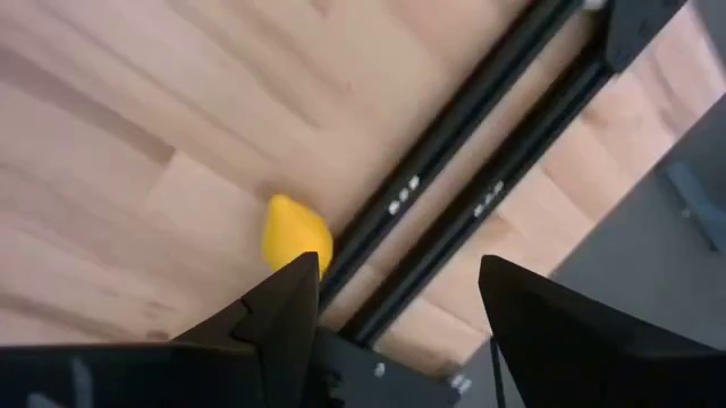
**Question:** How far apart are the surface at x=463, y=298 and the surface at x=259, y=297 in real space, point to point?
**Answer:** 27.1 centimetres

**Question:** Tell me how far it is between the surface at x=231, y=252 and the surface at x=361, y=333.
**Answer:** 11.5 centimetres

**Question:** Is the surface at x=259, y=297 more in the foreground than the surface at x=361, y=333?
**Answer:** yes

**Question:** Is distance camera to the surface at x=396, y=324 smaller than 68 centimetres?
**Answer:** yes

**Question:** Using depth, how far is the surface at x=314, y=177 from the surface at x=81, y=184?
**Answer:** 13.6 centimetres

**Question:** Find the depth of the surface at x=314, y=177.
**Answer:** 24.5 centimetres

